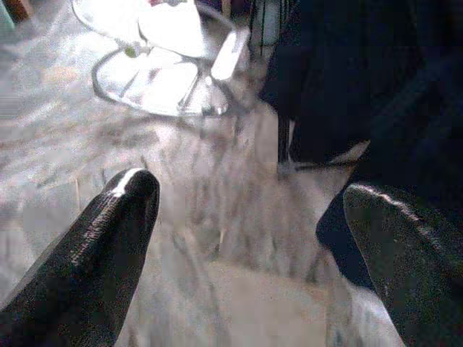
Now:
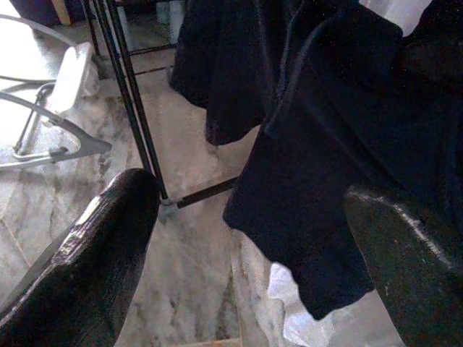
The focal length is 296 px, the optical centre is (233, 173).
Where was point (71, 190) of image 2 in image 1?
[212, 141]
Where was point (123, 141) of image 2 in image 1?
[255, 113]
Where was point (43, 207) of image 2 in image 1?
[191, 149]
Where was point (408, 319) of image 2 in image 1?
on the gripper
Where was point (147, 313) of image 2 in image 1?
[253, 244]
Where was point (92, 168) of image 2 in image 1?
[229, 128]
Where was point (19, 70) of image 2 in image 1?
[188, 48]
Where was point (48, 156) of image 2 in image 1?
[200, 113]
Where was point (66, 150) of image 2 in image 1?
[214, 110]
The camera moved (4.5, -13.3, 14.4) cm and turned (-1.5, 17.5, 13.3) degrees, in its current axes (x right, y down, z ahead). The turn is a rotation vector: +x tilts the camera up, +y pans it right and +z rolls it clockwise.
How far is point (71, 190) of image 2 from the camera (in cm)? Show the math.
Match in image 1: (212, 141)
Lens distortion: small
Without the rotation = (212, 141) rotated by (1.5, -17.5, -13.3) degrees = (108, 148)
Disparity in y = 148 - 190 = -42 px
Pixels from centre = 148 - 173 = -25 px
Depth = (focal length * move down - pixels from centre * move ahead) / disparity = (296 * (-13.3) - (-25) * 14.4) / (-42) = (-3936.8 - (-360)) / (-42) = -3576.8 / (-42) = 85.2 cm
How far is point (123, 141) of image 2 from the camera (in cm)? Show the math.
Match in image 1: (255, 113)
Lens distortion: small
Without the rotation = (255, 113) rotated by (1.5, -17.5, -13.3) degrees = (148, 110)
Disparity in y = 110 - 141 = -31 px
Pixels from centre = 110 - 173 = -63 px
Depth = (focal length * move down - pixels from centre * move ahead) / disparity = (296 * (-13.3) - (-63) * 14.4) / (-31) = (-3936.8 - (-907.2)) / (-31) = -3029.6 / (-31) = 97.7 cm
